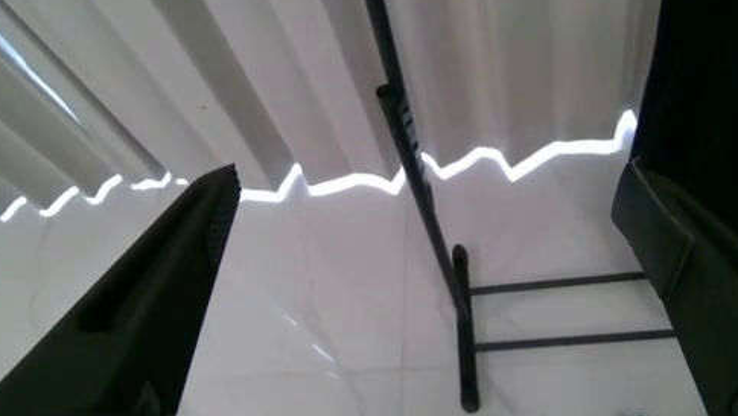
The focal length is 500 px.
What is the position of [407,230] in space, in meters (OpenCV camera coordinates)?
(0.104, 0.062, 1.325)

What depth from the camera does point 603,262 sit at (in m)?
1.140

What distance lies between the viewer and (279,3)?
103.8 cm

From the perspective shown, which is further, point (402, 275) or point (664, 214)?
point (402, 275)

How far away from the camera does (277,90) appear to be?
49.19 inches

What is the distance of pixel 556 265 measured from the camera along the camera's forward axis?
3.826 ft

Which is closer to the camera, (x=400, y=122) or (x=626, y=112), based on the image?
(x=400, y=122)

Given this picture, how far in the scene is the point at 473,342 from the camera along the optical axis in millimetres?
1093

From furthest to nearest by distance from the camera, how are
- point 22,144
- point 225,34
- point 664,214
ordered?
1. point 22,144
2. point 225,34
3. point 664,214

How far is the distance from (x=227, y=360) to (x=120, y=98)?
0.730m

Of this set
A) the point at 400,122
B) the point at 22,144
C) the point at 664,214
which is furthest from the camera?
the point at 22,144

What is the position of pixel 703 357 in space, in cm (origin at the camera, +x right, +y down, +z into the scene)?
(11.2, 5.0, 16.1)

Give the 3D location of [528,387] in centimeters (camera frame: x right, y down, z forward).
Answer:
(33.7, 37.9, 103.3)

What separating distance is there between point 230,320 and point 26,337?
0.630 metres

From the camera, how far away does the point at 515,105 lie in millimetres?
1232

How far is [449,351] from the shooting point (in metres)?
1.116

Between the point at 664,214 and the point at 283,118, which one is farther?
the point at 283,118

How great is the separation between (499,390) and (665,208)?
0.963m

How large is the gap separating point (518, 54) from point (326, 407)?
917 mm

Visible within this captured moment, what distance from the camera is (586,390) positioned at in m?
1.000

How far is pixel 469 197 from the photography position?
133.1 cm

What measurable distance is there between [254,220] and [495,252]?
700 millimetres

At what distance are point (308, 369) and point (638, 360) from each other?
2.383ft
